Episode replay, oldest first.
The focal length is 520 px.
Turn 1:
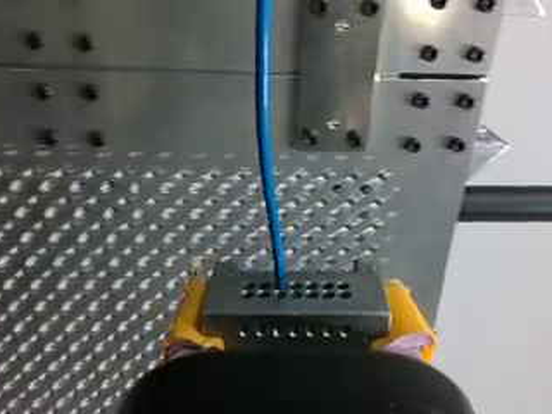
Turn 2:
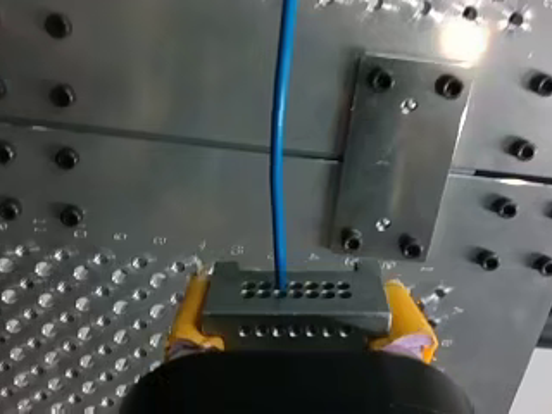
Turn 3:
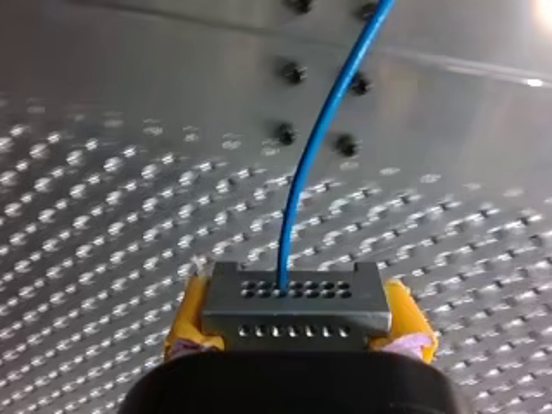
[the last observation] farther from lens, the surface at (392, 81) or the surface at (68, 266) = the surface at (68, 266)
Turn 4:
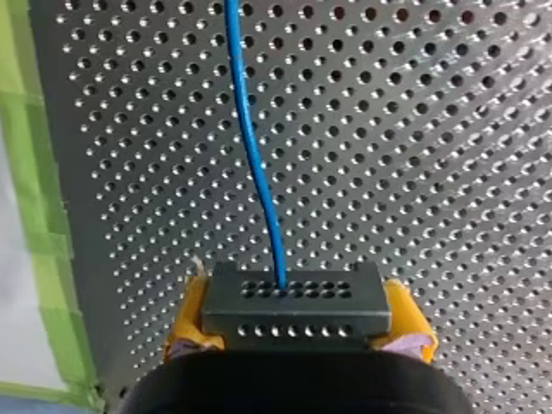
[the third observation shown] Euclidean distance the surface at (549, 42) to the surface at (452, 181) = 7.2 cm
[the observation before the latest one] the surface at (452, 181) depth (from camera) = 25.3 cm
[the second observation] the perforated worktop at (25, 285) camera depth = 28.2 cm
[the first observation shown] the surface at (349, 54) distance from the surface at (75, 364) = 32.6 cm
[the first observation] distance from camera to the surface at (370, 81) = 33.2 cm
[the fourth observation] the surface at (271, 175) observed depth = 40.5 cm
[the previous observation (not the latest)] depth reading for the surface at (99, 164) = 27.8 cm
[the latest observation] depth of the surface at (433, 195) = 39.2 cm
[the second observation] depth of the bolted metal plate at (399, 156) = 24.1 cm
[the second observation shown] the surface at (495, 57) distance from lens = 22.7 cm
